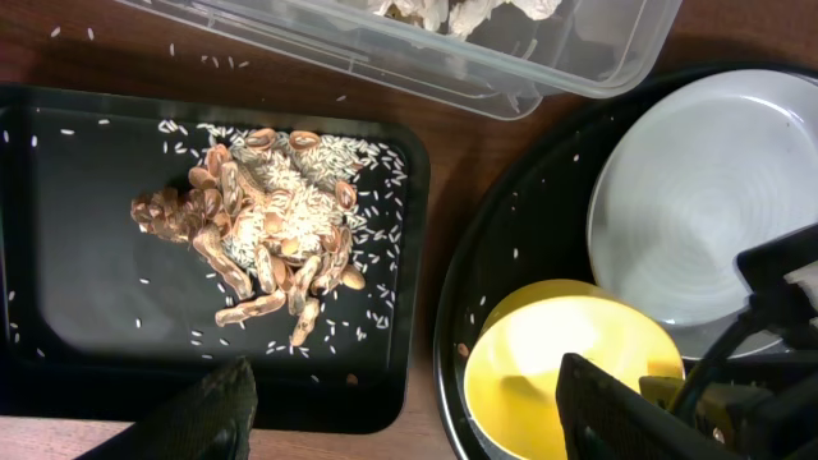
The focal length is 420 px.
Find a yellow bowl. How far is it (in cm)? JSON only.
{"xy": [557, 318], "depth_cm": 27.5}
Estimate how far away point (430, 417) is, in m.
0.298
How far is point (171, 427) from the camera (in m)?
0.064
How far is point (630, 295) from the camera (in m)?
0.289
